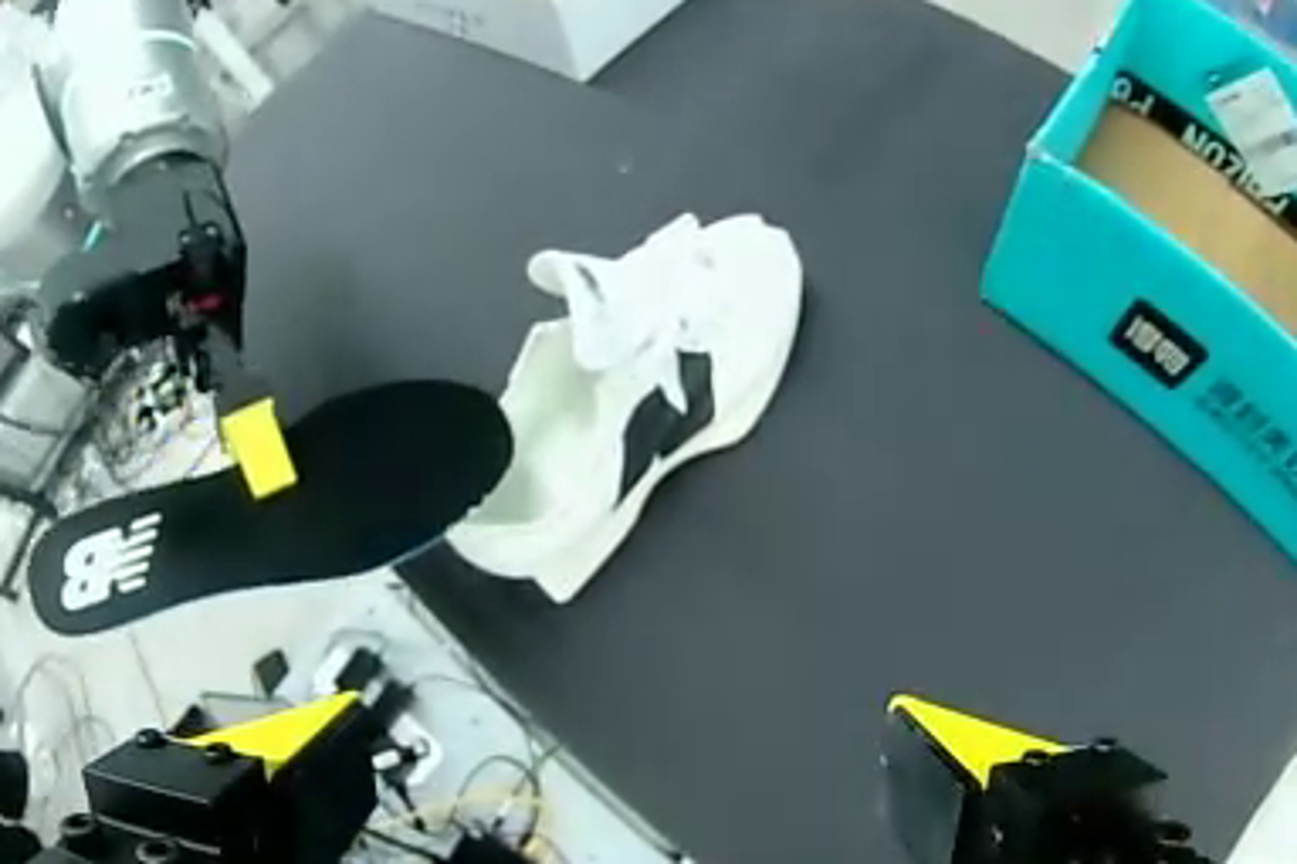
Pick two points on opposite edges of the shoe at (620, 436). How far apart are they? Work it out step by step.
Actual size ≈ 24.4 cm
Endpoints: (572, 598), (687, 219)
Size in the image = √((687 - 572)² + (598 - 219)²) = 396 px
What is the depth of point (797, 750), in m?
0.397
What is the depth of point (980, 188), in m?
0.491
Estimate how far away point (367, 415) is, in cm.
33.9
